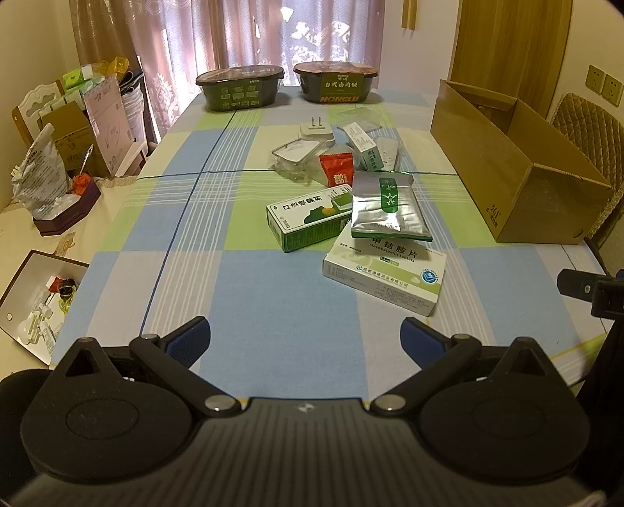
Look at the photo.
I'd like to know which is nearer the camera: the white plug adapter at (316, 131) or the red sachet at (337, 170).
Should be the red sachet.

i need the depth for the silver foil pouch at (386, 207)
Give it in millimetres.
It's 287mm away.

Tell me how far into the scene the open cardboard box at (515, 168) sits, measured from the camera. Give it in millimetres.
283mm.

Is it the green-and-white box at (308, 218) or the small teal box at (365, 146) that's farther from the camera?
The more distant is the small teal box.

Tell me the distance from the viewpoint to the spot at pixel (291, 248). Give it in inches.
It's about 12.9in away.

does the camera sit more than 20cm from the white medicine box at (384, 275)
yes

